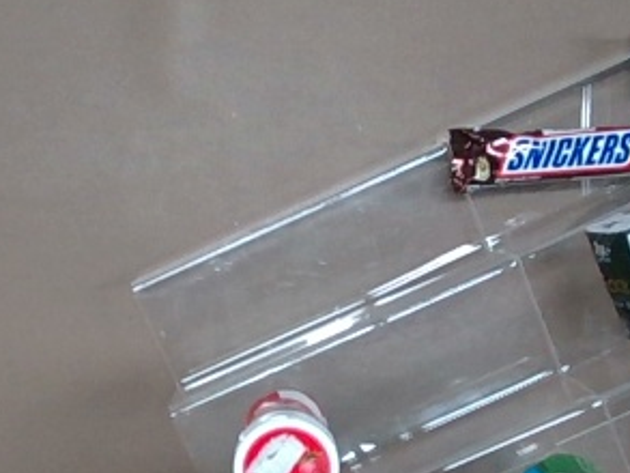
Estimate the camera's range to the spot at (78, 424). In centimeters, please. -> 56.8 cm
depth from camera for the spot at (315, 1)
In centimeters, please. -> 56.9 cm
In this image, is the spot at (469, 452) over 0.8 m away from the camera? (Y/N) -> N
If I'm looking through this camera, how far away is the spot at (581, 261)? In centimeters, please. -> 56.8 cm
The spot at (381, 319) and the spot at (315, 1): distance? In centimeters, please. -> 20.9 cm
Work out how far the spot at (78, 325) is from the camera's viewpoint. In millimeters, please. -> 567 mm
